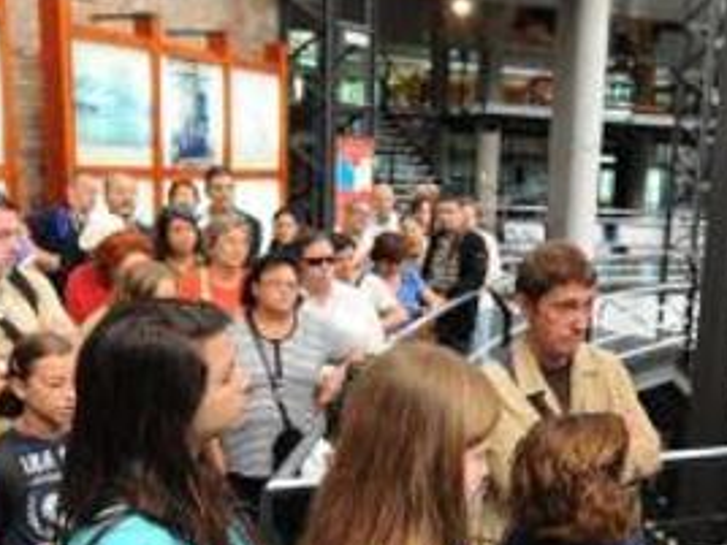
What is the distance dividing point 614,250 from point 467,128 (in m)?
9.97

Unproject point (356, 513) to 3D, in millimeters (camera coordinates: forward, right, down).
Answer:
(1540, -2, 383)

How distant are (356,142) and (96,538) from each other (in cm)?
1063

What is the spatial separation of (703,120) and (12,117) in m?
11.6

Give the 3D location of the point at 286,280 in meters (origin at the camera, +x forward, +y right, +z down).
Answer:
(4.10, -0.28, 0.04)

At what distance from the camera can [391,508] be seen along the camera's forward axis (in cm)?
152

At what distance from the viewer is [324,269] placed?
16.2 ft

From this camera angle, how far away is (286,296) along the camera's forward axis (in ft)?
13.4

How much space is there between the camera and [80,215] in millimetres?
8102

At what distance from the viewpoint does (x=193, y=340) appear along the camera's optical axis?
1.88m

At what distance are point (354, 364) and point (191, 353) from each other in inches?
83.5

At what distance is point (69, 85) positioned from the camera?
8.68 m

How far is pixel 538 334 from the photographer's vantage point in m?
3.07

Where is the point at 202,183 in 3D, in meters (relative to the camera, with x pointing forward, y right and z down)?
(9.53, -1.42, -0.80)

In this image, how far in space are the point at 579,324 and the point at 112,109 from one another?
22.7ft

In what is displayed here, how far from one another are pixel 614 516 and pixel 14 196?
749cm

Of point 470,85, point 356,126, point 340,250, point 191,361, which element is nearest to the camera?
point 191,361

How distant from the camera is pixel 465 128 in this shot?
2749 centimetres

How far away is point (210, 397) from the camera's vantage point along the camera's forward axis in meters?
1.90

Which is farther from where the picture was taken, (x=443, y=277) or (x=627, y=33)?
(x=627, y=33)

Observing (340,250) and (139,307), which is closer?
(139,307)

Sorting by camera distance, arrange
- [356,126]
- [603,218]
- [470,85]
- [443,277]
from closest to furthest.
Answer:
[443,277] < [356,126] < [603,218] < [470,85]

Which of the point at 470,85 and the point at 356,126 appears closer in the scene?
the point at 356,126
